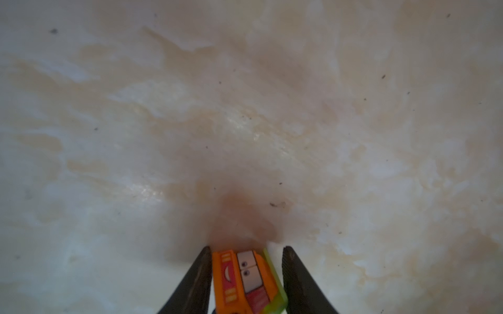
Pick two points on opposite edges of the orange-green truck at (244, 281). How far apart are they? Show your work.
Physical span ~ 2.9 cm
Edge pixels: (213, 281), (278, 281)
Span in pixels = 278 - 213 = 65 px
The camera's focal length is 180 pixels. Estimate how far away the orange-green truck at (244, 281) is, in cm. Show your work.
Distance = focal length * physical span / span in pixels = 180 * 2.9 / 65 = 8.0 cm
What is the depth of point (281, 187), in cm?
9.4
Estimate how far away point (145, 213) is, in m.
0.08
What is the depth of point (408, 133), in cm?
10.2
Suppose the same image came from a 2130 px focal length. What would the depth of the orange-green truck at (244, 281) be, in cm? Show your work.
Distance = focal length * physical span / span in pixels = 2130 * 2.9 / 65 = 95.0 cm
